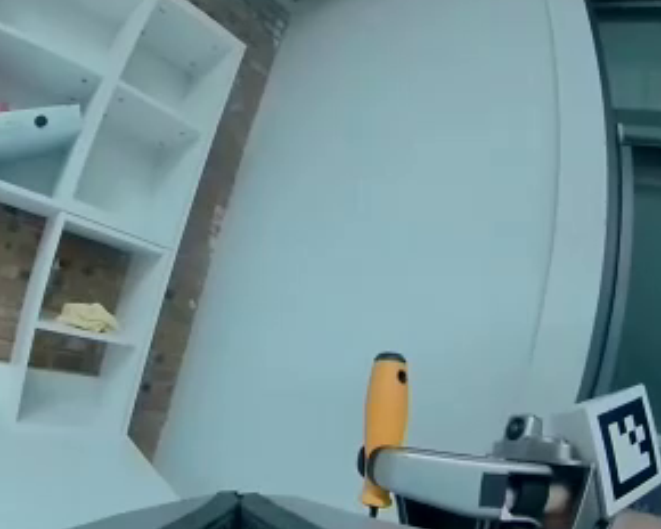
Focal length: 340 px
1. Which is more close to camera, the spot at (108, 254) or the spot at (176, 377)? Tell me briefly.
The nearer one is the spot at (108, 254).
2. If you measured from the camera, would the spot at (479, 174) or the spot at (165, 181) be closer? Tell me briefly.
the spot at (479, 174)
3. How far does the spot at (235, 26) lie from the point of view of this shot? Give it in centimetres. Tell me briefly.
Roughly 128.9cm.
4. What depth does the camera see the spot at (397, 197) at? Give it in centimetres. Tell me briefly.
Close to 88.4cm.
